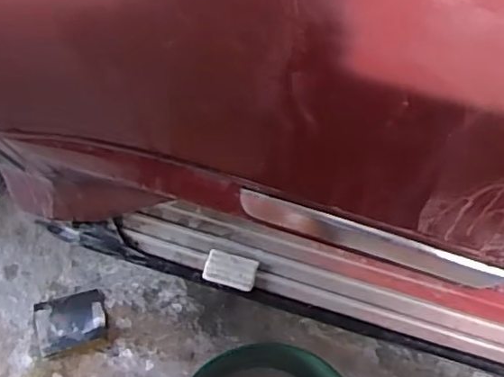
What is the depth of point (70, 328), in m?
1.20
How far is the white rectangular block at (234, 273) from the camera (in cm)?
88.2
